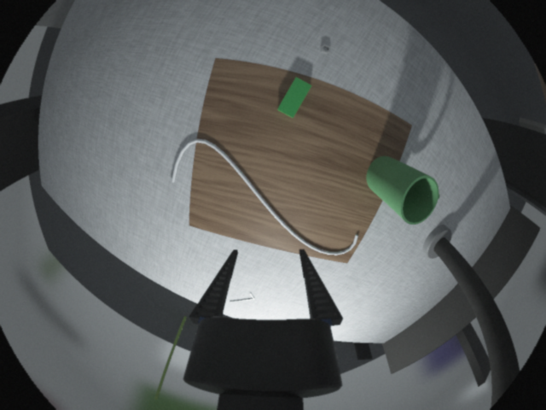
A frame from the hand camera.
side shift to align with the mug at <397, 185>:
Right 0.155 m
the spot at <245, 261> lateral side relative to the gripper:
Left
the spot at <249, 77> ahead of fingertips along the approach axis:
0.125 m
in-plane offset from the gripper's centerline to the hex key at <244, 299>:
Left 0.069 m, down 0.269 m
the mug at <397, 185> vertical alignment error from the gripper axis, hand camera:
Up 0.063 m
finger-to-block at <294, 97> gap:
0.197 m
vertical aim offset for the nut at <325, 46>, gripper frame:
Up 0.247 m
